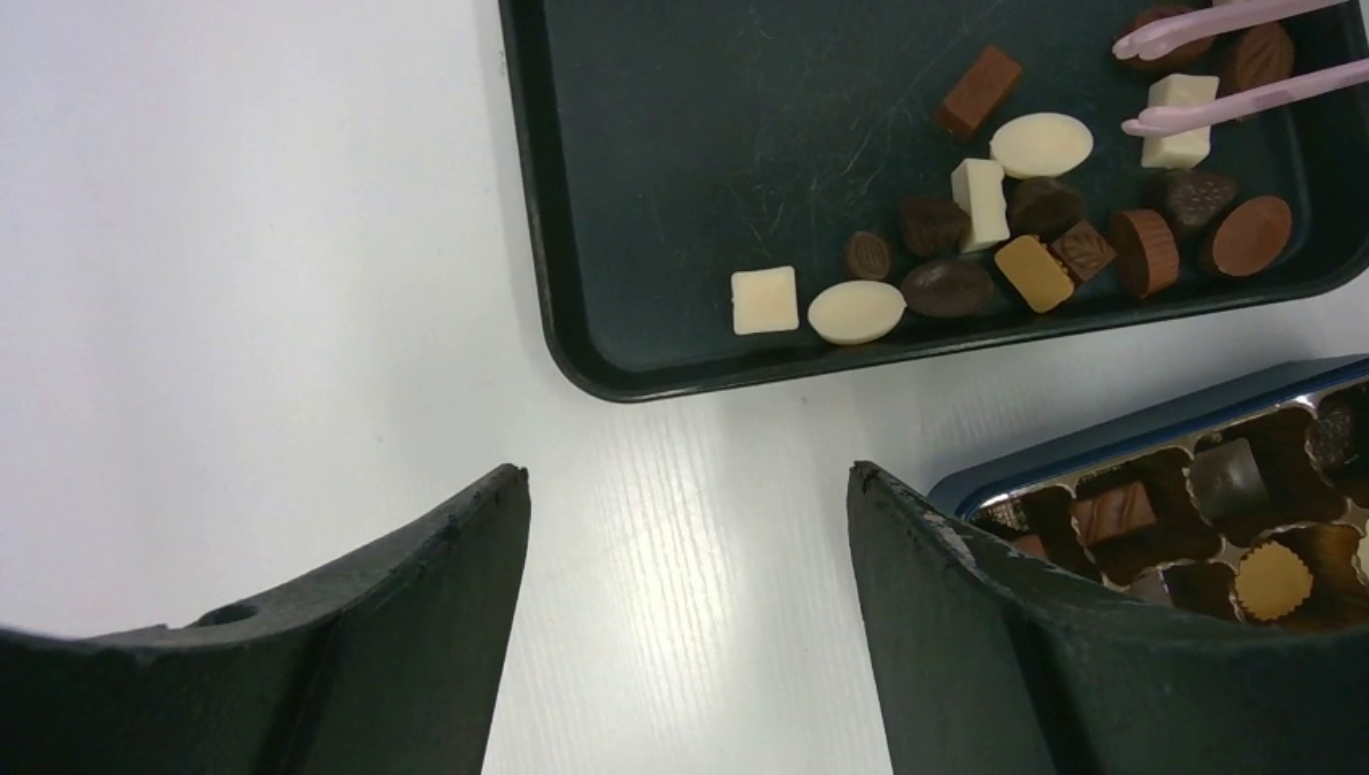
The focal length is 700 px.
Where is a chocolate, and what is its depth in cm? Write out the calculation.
Position in the image: (990, 79)
Opposite edges: (950, 129), (1008, 58)
Size in pixels = √((1008 - 950)² + (129 - 58)²) = 92 px
True size ≈ 3.7 cm
Depth = focal length · true size / size in pixels = 700 · 3.7 / 92 = 28.2 cm
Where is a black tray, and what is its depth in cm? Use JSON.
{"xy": [728, 136], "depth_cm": 32.2}
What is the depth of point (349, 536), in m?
0.339
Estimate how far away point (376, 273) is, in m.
0.342
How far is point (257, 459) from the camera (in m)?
0.346
